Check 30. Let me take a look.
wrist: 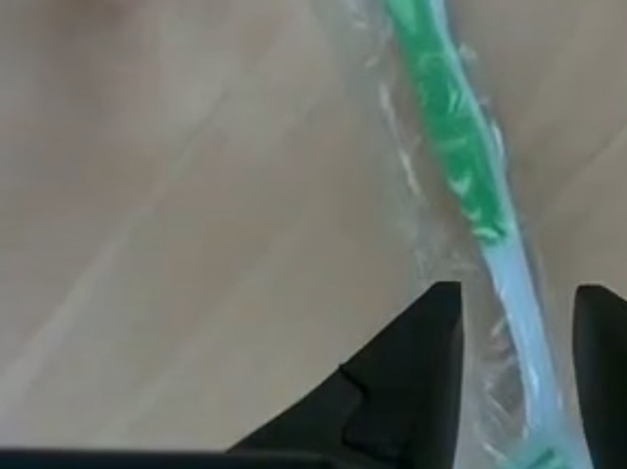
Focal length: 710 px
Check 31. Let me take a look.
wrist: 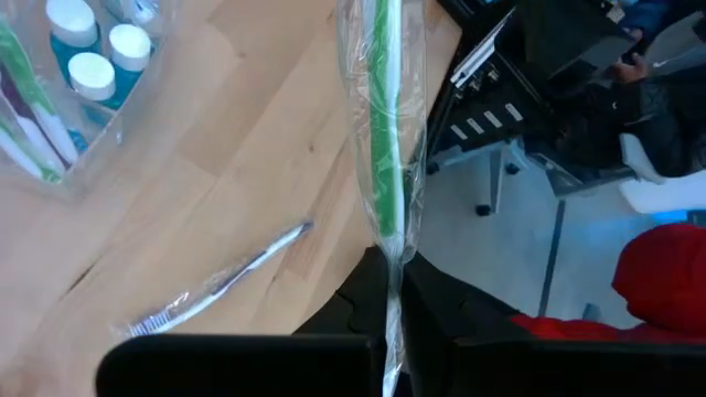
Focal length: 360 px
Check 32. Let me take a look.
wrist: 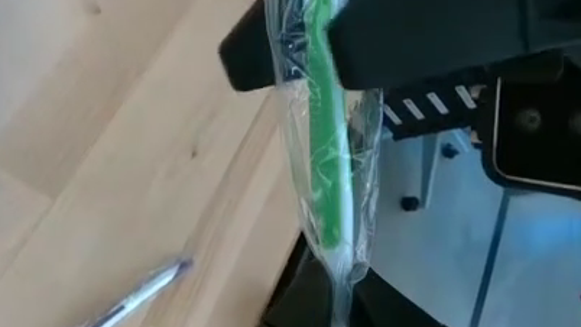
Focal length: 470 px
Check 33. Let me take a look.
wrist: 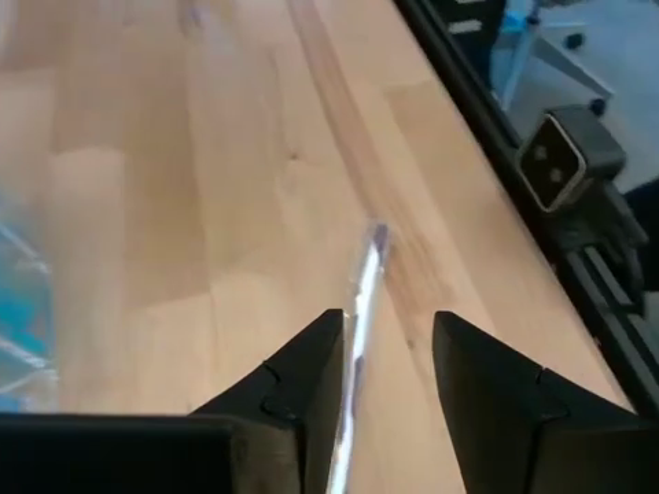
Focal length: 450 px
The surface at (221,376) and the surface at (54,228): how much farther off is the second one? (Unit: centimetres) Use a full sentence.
How much farther the surface at (54,228) is than the surface at (221,376) from the camera: 5.0 cm.
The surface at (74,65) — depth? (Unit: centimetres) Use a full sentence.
Seen from the camera, the surface at (74,65) lies at a depth of 35.8 cm.
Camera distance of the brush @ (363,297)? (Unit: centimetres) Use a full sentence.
From where the picture was taken, the brush @ (363,297) is about 24.4 cm away.
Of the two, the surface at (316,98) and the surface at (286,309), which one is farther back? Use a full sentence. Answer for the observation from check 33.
Looking at the surface at (316,98) and the surface at (286,309), the one further back is the surface at (316,98).
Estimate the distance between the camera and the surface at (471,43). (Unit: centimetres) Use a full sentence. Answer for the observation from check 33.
Seen from the camera, the surface at (471,43) lies at a depth of 65.7 cm.
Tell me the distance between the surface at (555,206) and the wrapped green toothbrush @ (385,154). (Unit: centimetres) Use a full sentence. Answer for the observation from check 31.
distance from the surface at (555,206) to the wrapped green toothbrush @ (385,154) is roughly 252.7 cm
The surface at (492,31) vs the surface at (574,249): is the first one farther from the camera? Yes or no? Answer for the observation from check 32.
no
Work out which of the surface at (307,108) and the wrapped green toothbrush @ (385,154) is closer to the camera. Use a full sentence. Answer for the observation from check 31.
Of the two, the surface at (307,108) and the wrapped green toothbrush @ (385,154), the one nearest the camera is the wrapped green toothbrush @ (385,154).
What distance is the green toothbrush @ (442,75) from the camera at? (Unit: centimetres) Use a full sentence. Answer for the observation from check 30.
From the lens, the green toothbrush @ (442,75) is about 12.0 cm away.
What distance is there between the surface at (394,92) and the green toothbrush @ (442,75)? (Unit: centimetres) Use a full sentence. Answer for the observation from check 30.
The distance of the surface at (394,92) from the green toothbrush @ (442,75) is about 1.0 cm.
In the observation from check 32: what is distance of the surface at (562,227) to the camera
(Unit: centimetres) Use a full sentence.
The distance between the lens and the surface at (562,227) is 286.0 cm.
